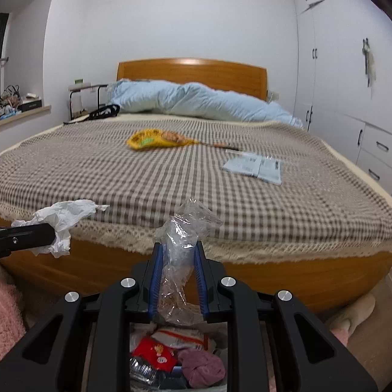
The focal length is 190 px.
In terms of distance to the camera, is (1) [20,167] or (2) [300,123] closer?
(1) [20,167]

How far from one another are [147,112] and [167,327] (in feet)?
4.49

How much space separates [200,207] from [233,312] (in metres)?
0.09

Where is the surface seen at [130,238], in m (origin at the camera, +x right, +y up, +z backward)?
(-0.090, -0.059, -0.240)

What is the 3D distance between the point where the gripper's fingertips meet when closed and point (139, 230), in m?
0.13

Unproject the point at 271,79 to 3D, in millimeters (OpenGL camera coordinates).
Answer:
(940, 1393, -1800)

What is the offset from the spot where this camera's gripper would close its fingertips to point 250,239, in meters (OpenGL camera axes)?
(0.086, -0.019, -0.115)

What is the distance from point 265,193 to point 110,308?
11.38 inches

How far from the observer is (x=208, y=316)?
0.07m

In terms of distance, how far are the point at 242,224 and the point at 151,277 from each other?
0.620 feet

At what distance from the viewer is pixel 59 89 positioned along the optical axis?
1387 millimetres

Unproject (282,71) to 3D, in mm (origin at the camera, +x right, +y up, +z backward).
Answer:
(1102, 1517, -1725)

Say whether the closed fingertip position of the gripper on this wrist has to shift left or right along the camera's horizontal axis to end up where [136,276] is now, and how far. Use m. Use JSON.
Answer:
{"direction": "left", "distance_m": 0.018}

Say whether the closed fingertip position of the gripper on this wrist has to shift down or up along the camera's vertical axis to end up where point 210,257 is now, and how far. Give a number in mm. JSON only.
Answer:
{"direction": "down", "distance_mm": 45}

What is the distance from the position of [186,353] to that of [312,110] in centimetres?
218.0

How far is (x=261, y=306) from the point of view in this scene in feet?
0.22

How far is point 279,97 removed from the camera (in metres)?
1.90

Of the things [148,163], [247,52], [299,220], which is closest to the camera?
[299,220]

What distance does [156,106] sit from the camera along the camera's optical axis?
1183 mm

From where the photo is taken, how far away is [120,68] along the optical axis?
5.616ft

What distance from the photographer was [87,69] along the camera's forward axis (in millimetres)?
1660

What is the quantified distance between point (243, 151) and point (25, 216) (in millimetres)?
556

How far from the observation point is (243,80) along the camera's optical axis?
178.2 centimetres

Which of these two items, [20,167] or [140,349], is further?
[20,167]

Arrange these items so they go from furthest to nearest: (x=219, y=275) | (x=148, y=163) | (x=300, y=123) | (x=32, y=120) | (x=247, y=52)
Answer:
(x=247, y=52), (x=32, y=120), (x=300, y=123), (x=148, y=163), (x=219, y=275)

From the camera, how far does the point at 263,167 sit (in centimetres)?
41.0

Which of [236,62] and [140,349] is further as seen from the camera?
[236,62]
